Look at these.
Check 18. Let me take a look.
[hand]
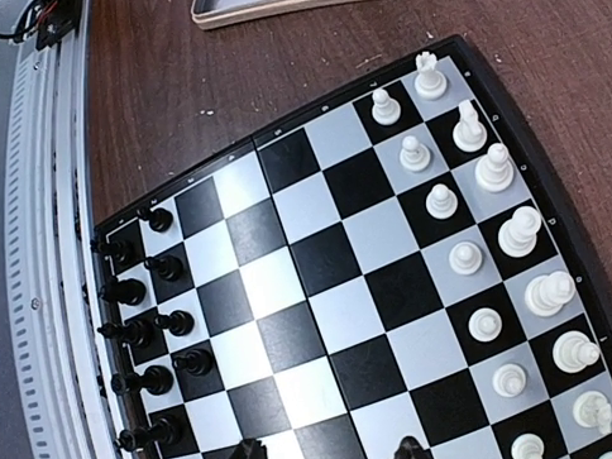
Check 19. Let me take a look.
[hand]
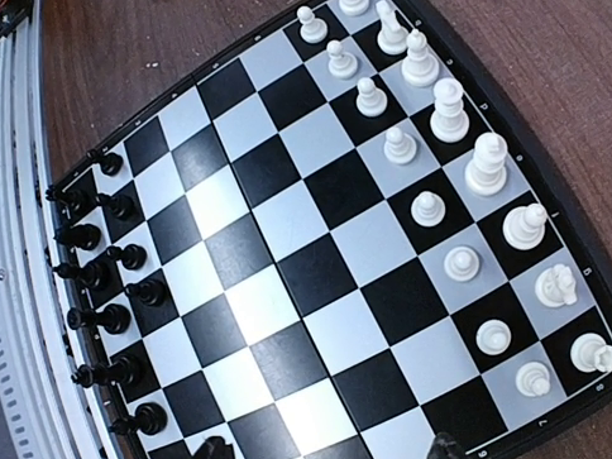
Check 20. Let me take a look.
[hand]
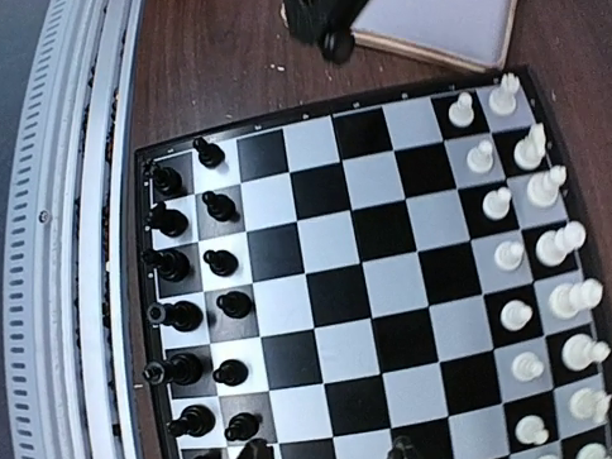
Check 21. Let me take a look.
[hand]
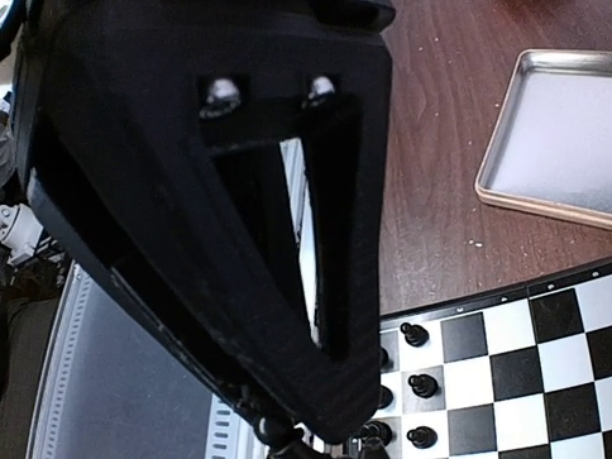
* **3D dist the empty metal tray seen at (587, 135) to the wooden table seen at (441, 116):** 143 millimeters
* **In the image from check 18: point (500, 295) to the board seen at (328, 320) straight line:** 87 millimeters
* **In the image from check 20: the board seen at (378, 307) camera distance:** 232 millimeters
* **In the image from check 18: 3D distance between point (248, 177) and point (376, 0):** 155 millimeters
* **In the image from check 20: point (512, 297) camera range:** 219 millimeters
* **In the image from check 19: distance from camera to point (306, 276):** 211 millimeters
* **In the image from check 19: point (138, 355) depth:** 234 millimeters
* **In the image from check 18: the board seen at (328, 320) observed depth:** 218 millimeters
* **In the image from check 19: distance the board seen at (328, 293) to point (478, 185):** 88 millimeters
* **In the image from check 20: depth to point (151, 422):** 256 millimeters
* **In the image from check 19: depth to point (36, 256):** 302 millimeters
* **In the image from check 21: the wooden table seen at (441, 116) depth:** 391 millimeters
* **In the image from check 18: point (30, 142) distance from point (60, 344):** 212 millimeters
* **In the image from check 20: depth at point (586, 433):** 191 millimeters
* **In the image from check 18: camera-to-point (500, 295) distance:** 190 millimeters
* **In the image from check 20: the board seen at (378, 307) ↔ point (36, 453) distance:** 288 millimeters
